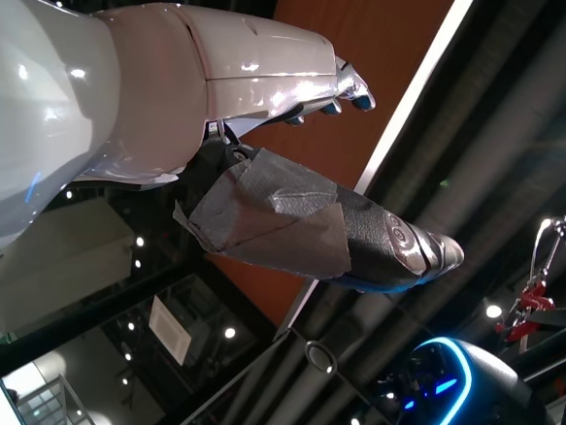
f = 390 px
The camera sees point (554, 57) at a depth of 205.8 cm.
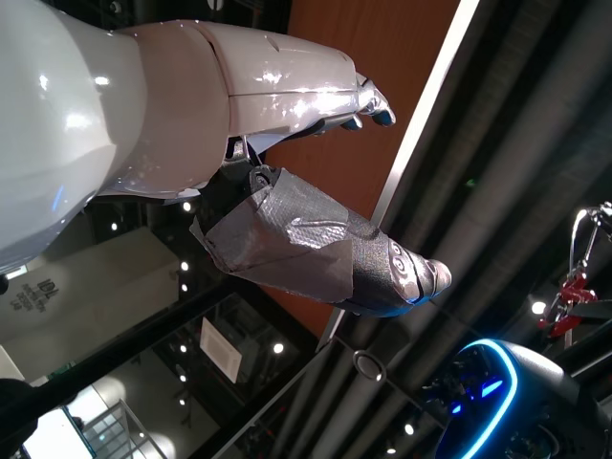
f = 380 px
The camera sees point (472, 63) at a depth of 242.3 cm.
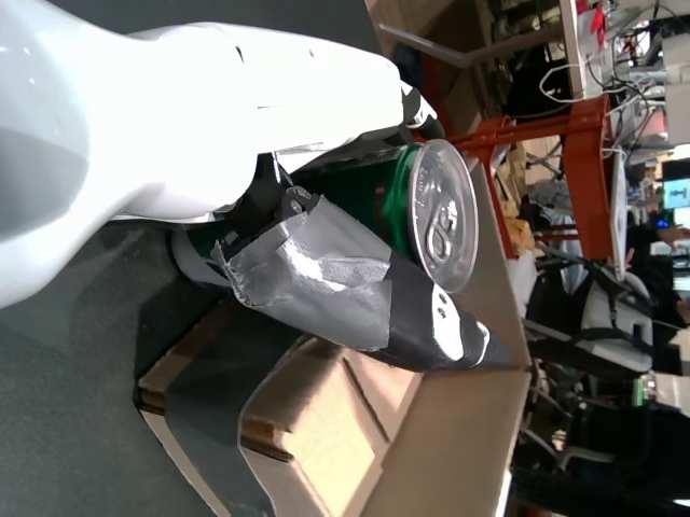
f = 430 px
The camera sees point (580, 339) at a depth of 149.0 cm.
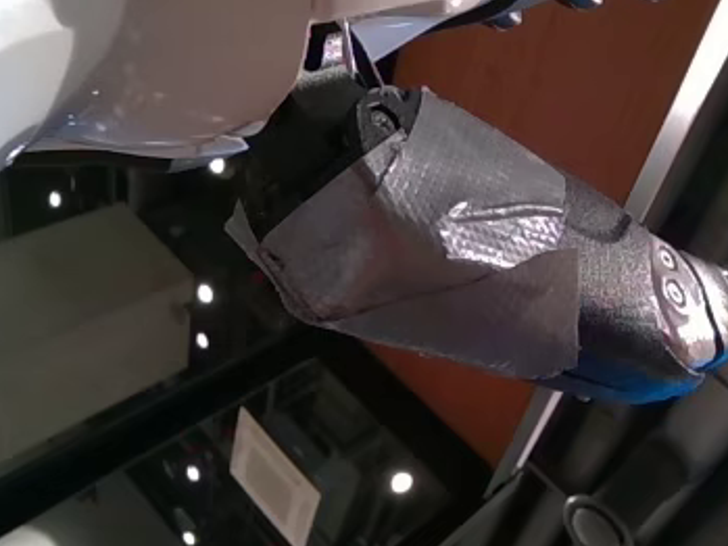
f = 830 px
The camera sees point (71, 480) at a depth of 80.7 cm.
